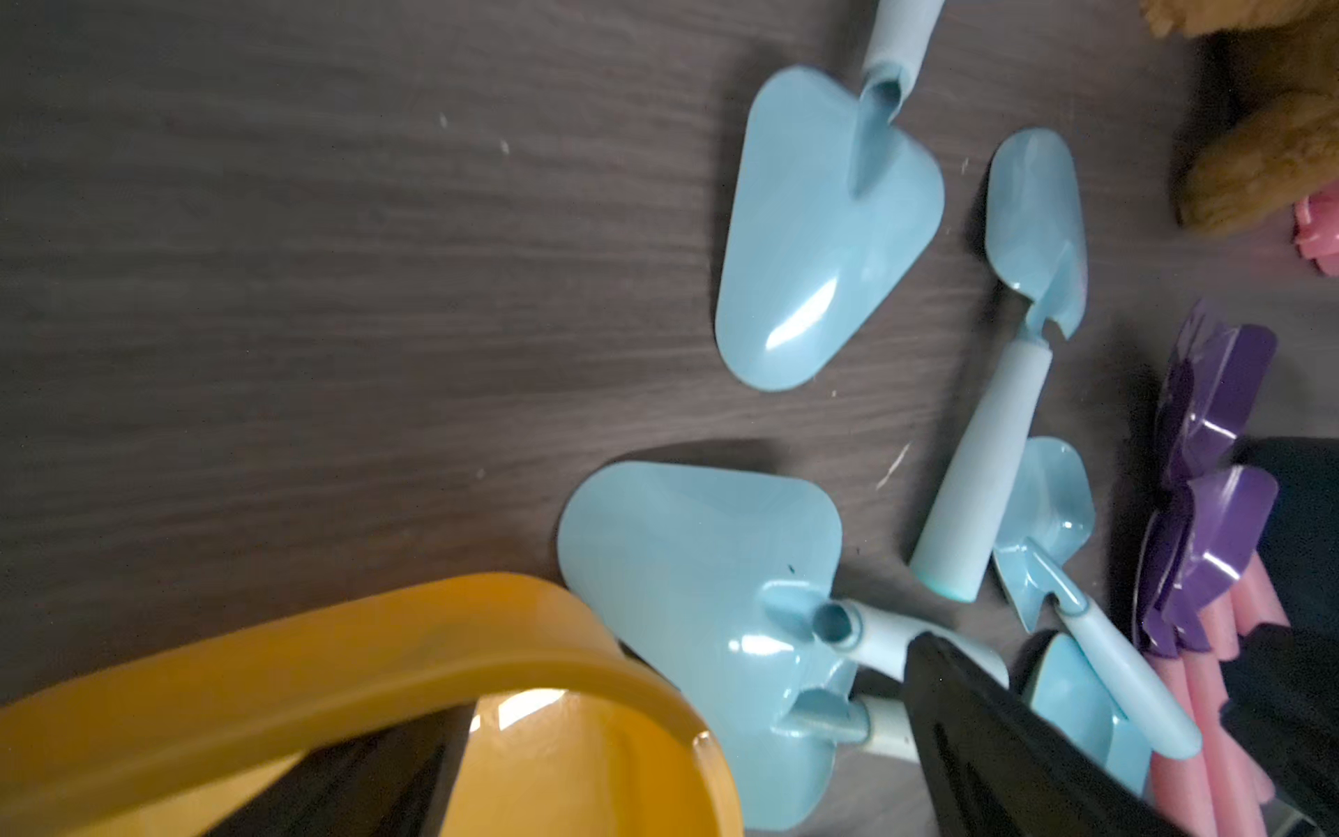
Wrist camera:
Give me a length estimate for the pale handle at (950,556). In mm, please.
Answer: about 102 mm
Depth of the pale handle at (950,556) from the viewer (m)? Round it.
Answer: about 0.18 m
